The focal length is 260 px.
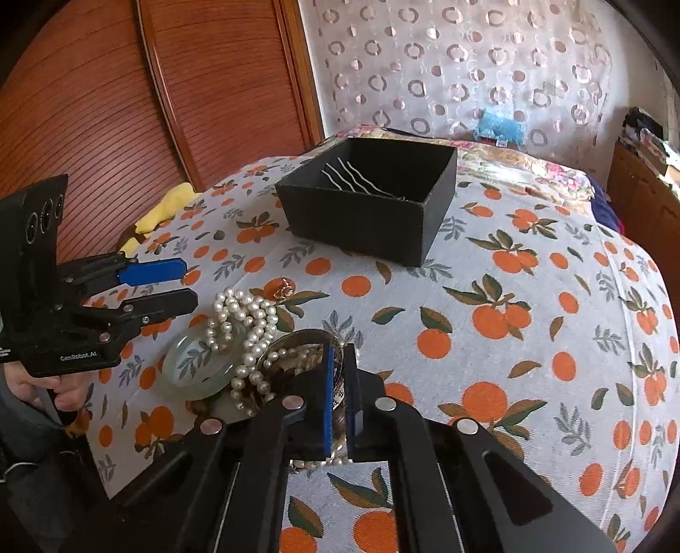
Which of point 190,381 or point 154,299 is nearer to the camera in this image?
point 154,299

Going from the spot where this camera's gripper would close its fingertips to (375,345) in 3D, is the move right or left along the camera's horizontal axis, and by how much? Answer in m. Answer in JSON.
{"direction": "right", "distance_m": 0.021}

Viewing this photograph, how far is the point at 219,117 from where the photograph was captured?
789 millimetres

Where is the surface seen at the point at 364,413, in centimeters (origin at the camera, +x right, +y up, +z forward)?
(0.8, -4.0, 7.5)

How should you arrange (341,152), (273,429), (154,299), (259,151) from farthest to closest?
(259,151)
(341,152)
(154,299)
(273,429)

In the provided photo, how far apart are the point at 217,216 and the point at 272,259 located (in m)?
0.151

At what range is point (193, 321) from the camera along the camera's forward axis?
195mm

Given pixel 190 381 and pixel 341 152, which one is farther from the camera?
pixel 341 152

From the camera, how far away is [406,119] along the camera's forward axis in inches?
67.71

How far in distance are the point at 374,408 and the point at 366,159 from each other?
0.268 meters

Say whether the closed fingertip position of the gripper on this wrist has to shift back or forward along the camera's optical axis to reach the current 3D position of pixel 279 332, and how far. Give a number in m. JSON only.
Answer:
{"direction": "forward", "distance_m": 0.046}

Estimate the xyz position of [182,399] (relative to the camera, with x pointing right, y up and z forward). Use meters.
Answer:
(-0.110, -0.078, 0.147)

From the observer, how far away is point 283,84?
0.977 m

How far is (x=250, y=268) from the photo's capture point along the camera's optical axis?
0.227 metres

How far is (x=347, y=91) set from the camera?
5.721 feet

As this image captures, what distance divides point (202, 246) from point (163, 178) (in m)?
0.730

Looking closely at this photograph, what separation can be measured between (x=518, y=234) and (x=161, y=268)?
0.315 metres

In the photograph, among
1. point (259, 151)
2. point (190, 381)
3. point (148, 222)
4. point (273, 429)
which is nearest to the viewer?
point (273, 429)

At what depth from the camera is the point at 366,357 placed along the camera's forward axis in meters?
0.153

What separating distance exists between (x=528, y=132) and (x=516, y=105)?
0.727ft

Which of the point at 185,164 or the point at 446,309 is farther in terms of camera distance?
the point at 185,164

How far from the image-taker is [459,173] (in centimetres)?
89.8

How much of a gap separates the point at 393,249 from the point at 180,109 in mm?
949

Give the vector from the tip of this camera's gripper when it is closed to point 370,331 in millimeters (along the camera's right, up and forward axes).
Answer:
(19, 8, 34)

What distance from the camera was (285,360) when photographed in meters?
0.136

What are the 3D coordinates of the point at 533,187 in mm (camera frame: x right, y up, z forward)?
(776, 397, 776)

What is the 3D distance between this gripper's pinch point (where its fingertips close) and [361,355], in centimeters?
2.8
